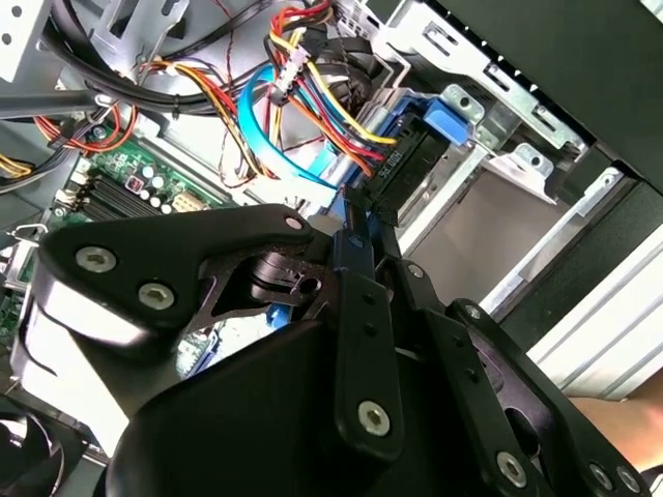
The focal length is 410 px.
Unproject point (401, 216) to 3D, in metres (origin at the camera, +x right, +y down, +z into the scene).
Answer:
(0.031, -0.013, 0.178)

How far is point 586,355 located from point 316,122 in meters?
0.365

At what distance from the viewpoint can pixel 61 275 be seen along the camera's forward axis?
0.213 ft

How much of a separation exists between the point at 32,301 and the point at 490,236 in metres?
0.224

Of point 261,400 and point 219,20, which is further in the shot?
point 219,20

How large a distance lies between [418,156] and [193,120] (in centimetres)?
20.8

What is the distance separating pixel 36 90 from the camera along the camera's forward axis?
0.729 feet

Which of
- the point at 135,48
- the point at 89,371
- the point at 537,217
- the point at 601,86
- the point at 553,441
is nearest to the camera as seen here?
the point at 89,371

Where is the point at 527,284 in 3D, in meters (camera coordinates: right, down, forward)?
(0.080, 0.015, 0.165)

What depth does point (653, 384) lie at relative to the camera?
1.258 feet

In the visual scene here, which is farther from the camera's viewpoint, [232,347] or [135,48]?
[232,347]

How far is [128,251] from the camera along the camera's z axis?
7.6 cm

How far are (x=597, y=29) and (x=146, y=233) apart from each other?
0.486 feet

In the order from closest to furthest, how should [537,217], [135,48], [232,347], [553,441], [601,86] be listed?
[553,441] < [601,86] < [537,217] < [135,48] < [232,347]

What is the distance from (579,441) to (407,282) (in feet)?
0.187

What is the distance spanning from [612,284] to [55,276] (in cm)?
41.2

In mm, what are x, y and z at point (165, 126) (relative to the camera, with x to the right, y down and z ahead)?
(-125, -91, 310)

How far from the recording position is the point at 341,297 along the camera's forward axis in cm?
9.2

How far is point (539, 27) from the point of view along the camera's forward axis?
13.0 cm

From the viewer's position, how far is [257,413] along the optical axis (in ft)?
0.214

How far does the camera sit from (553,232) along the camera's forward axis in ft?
0.525

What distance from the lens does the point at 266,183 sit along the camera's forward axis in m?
0.320

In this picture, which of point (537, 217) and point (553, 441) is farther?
point (537, 217)
